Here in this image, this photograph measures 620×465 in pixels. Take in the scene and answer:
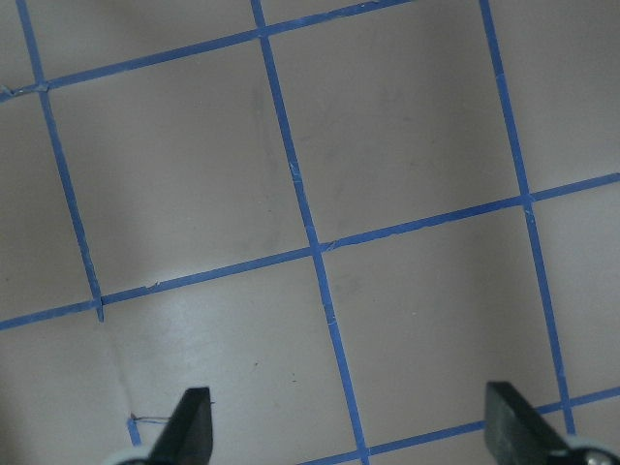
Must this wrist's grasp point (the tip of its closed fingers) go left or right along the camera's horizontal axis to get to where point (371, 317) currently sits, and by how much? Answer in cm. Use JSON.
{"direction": "right", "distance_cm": 5.4}

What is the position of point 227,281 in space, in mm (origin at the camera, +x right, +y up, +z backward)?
(-93, -54, -496)

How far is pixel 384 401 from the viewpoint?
509 millimetres

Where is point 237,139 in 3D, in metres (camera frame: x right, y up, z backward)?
(-0.080, 0.101, -0.484)

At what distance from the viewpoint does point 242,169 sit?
19.17 inches

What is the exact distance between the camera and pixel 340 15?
0.48m

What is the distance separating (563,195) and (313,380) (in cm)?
34.4

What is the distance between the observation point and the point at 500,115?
486mm

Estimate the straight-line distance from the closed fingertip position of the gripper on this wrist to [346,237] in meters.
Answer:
0.34

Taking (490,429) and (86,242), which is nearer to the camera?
(490,429)

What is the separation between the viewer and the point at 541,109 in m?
0.49

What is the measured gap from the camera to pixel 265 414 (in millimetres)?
508

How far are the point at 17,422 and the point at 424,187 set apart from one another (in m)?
0.53

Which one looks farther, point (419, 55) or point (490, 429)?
point (419, 55)

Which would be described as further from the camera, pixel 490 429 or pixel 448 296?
pixel 448 296

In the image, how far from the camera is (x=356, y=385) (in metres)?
0.51

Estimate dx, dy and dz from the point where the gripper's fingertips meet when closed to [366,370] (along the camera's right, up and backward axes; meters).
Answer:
(0.050, -0.097, -0.346)

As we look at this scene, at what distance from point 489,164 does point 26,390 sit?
572 mm

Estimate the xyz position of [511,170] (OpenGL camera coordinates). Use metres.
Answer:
(0.217, 0.067, -0.491)

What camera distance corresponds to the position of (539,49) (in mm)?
481

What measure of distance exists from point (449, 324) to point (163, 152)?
0.36 meters

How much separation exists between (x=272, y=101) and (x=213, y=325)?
253 millimetres

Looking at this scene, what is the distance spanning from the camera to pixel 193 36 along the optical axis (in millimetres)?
476

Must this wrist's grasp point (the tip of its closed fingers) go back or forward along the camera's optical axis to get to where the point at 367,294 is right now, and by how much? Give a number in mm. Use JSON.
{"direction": "forward", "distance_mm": 339}

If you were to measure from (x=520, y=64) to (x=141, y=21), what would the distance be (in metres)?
0.41
